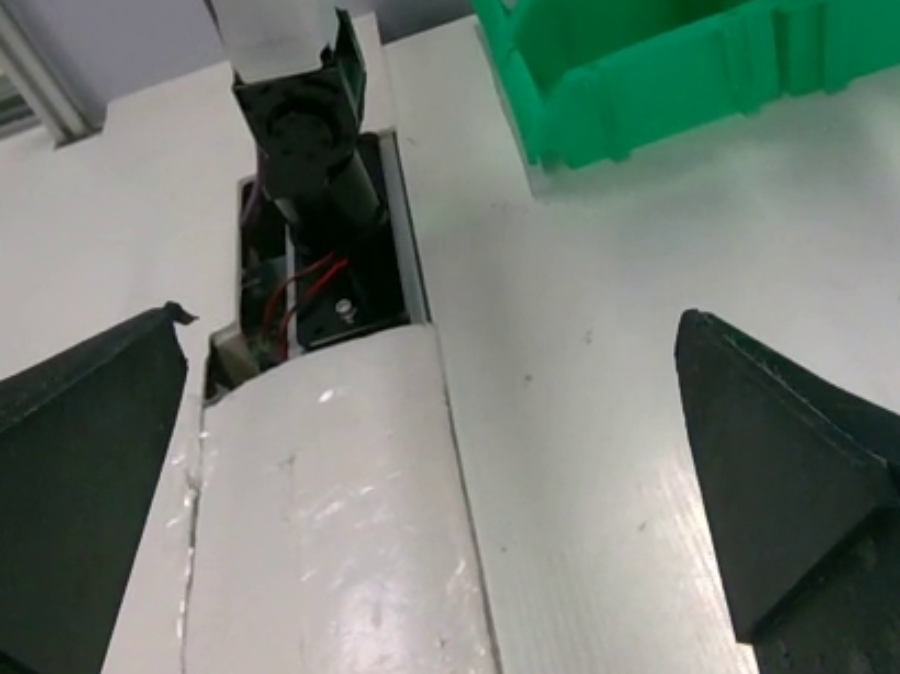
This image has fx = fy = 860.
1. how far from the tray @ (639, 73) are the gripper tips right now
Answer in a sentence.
Right now, the tray @ (639, 73) is 40.9 cm from the gripper tips.
